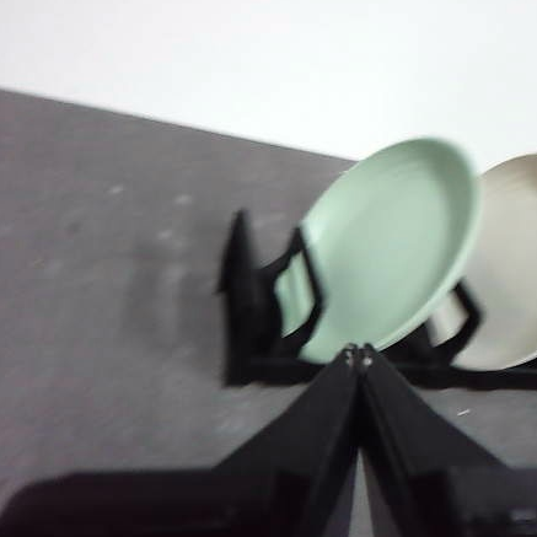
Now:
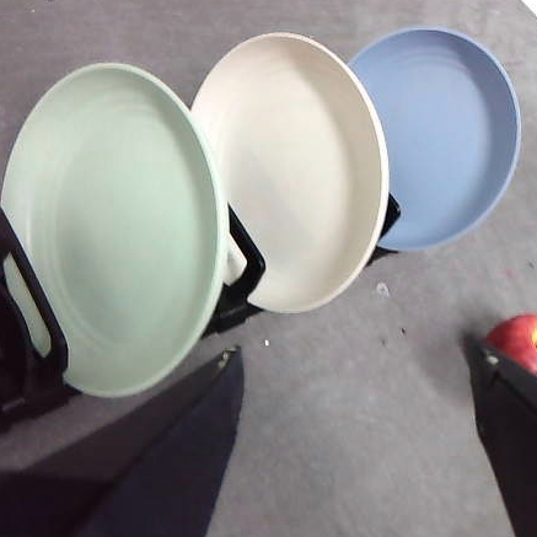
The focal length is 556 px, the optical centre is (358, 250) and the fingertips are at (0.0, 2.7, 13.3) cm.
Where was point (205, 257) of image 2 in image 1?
[441, 270]
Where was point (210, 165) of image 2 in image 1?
[473, 207]
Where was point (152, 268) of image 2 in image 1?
[398, 280]
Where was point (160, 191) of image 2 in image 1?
[421, 227]
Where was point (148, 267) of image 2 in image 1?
[394, 280]
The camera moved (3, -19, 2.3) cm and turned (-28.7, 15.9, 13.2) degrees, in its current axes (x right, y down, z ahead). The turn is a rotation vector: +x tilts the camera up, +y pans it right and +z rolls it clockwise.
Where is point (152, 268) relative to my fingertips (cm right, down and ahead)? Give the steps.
In image 1: (398, 280)
Lens distortion: small
Corrected for the turn = (398, 280) rotated by (28.7, -15.9, -13.2) degrees = (206, -10)
Disparity in y = -10 - 268 = -278 px
Pixels from centre = -10 - 250 = -260 px
Depth = (focal length · move down - pixels from centre · move ahead) / disparity = (556 · (-19) - (-260) · 2.3) / (-278) = (-10564 - (-598)) / (-278) = -9966 / (-278) = 35.8 cm
Right of the camera = (x - centre x) · depth / focal length = (152 - 358) · 35.8 / 556 = -13.3 cm
Down from the camera = (y - centre y) · depth / focal length = (268 - 250) · 35.8 / 556 = 1.2 cm
From the fingertips = (right, down, depth) - fingertips = (-13.3, 1.2, 35.8) - (0.0, 2.7, 13.3) = (-13.3, -1.5, 22.5) cm
Between the fingers? no
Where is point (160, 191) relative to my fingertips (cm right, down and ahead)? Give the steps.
In image 1: (421, 227)
Lens distortion: small
Corrected for the turn = (421, 227) rotated by (28.7, -15.9, -13.2) degrees = (216, -84)
Disparity in y = -84 - 191 = -275 px
Pixels from centre = -84 - 250 = -334 px
Depth = (focal length · move down - pixels from centre · move ahead) / disparity = (556 · (-19) - (-334) · 2.3) / (-275) = (-10564 - (-768.2)) / (-275) = -9795.8 / (-275) = 35.6 cm
Right of the camera = (x - centre x) · depth / focal length = (160 - 358) · 35.6 / 556 = -12.7 cm
Down from the camera = (y - centre y) · depth / focal length = (191 - 250) · 35.6 / 556 = -3.8 cm
From the fingertips = (right, down, depth) - fingertips = (-12.7, -3.8, 35.6) - (0.0, 2.7, 13.3) = (-12.7, -6.5, 22.3) cm
Between the fingers? no
